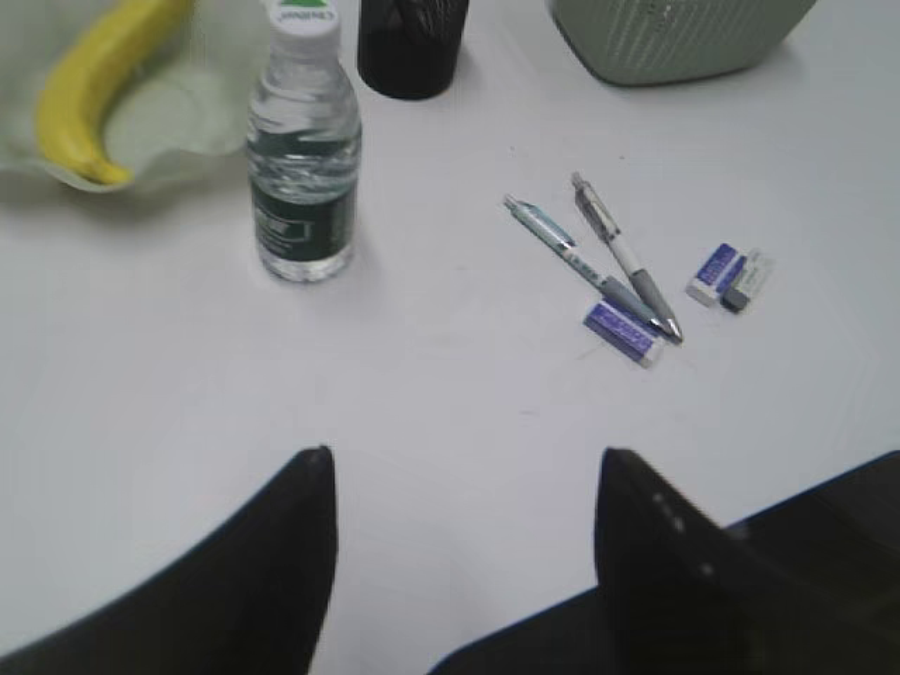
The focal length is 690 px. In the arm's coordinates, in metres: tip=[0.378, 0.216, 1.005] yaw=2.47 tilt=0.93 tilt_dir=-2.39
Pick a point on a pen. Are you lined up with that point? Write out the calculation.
Pen: at (588, 203)
Spot straight below the gripper: (358, 654)
Gap right in the image ≈ 0.139 m
Gap up in the image ≈ 0.289 m
Image right, in the arm's axes = (cos(yaw), sin(yaw)) = (cos(2.47), sin(2.47)) = (-0.783, 0.622)
Image up, in the arm's axes = (-sin(yaw), cos(yaw)) = (-0.622, -0.783)
Move = gap right × image right + gap up × image up = 0.139 × (-0.783, 0.622) + 0.289 × (-0.622, -0.783) = (-0.289, -0.140) m
New position = tip + move = (0.378, 0.216) + (-0.289, -0.140) = (0.089, 0.076) m
Length of the move = √((-0.289)² + (-0.140)²) = 0.321 m
Lined up (within 0.02 m)? 0.321 ≥ 0.02, so no
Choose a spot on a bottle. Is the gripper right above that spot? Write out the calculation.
Bottle: at (304, 137)
Spot straight below the gripper: (358, 654)
Gap right in the image ≈ -0.051 m
Gap up in the image ≈ 0.209 m
Image right, in the arm's axes = (cos(yaw), sin(yaw)) = (cos(2.47), sin(2.47)) = (-0.783, 0.622)
Image up, in the arm's axes = (-sin(yaw), cos(yaw)) = (-0.622, -0.783)
Move = gap right × image right + gap up × image up = -0.051 × (-0.783, 0.622) + 0.209 × (-0.622, -0.783) = (-0.090, -0.195) m
New position = tip + move = (0.378, 0.216) + (-0.090, -0.195) = (0.288, 0.021) m
Length of the move = √((-0.090)² + (-0.195)²) = 0.215 m
Lined up (within 0.02 m)? 0.215 ≥ 0.02, so no
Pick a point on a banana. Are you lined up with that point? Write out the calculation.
Banana: at (92, 73)
Spot straight below the gripper: (358, 654)
Gap right in the image ≈ -0.195 m
Gap up in the image ≈ 0.325 m
Image right, in the arm's axes = (cos(yaw), sin(yaw)) = (cos(2.47), sin(2.47)) = (-0.783, 0.622)
Image up, in the arm's axes = (-sin(yaw), cos(yaw)) = (-0.622, -0.783)
Move = gap right × image right + gap up × image up = -0.195 × (-0.783, 0.622) + 0.325 × (-0.622, -0.783) = (-0.049, -0.376) m
New position = tip + move = (0.378, 0.216) + (-0.049, -0.376) = (0.329, -0.160) m
Length of the move = √((-0.049)² + (-0.376)²) = 0.379 m
Lined up (within 0.02 m)? 0.379 ≥ 0.02, so no
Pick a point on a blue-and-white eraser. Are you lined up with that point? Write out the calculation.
Blue-and-white eraser: at (613, 324)
Spot straight below the gripper: (358, 654)
Gap right in the image ≈ 0.143 m
Gap up in the image ≈ 0.188 m
Image right, in the arm's axes = (cos(yaw), sin(yaw)) = (cos(2.47), sin(2.47)) = (-0.783, 0.622)
Image up, in the arm's axes = (-sin(yaw), cos(yaw)) = (-0.622, -0.783)
Move = gap right × image right + gap up × image up = 0.143 × (-0.783, 0.622) + 0.188 × (-0.622, -0.783) = (-0.229, -0.058) m
New position = tip + move = (0.378, 0.216) + (-0.229, -0.058) = (0.149, 0.158) m
Length of the move = √((-0.229)² + (-0.058)²) = 0.236 m
Lined up (within 0.02 m)? 0.236 ≥ 0.02, so no
